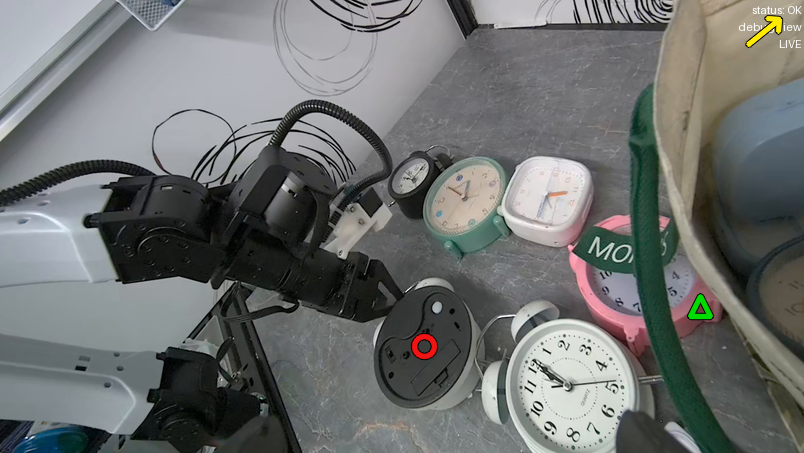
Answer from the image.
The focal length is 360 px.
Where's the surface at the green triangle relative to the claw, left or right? right
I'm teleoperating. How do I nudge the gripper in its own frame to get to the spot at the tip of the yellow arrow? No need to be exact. 0.18m to the right, 0.10m up and 0.17m forward
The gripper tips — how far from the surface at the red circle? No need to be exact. around 0.27m
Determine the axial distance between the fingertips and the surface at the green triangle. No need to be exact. around 0.17m
